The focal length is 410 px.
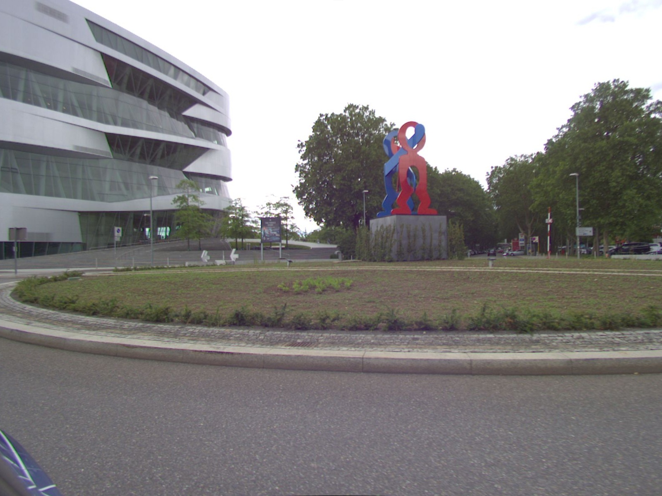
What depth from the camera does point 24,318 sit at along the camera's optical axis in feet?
26.7

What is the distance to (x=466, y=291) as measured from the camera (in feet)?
30.8

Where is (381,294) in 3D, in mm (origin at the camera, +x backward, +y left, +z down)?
(-9487, -1159, 1052)

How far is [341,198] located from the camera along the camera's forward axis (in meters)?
59.4

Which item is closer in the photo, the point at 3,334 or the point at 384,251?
the point at 3,334

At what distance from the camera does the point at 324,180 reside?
68814 mm

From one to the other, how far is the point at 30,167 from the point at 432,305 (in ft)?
279

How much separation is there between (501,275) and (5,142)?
82.7 metres

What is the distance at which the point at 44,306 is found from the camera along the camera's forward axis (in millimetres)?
9606

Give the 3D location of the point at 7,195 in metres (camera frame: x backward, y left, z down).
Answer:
(-68.53, 52.58, -8.36)

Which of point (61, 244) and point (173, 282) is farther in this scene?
point (61, 244)

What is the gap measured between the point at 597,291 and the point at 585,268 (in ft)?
21.7

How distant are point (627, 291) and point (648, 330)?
12.1 ft

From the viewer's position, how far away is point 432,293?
9310mm

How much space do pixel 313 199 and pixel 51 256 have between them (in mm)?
48182

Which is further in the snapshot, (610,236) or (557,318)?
(610,236)

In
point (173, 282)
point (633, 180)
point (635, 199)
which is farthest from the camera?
point (633, 180)

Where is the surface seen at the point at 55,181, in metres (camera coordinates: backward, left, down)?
(-75.27, 49.38, -11.68)

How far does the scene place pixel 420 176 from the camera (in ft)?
72.8

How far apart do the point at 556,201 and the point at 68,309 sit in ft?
210

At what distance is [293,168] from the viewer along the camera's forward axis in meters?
65.7

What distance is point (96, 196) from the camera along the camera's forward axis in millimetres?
81025

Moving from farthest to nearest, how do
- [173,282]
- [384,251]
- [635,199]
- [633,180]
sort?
1. [633,180]
2. [635,199]
3. [384,251]
4. [173,282]
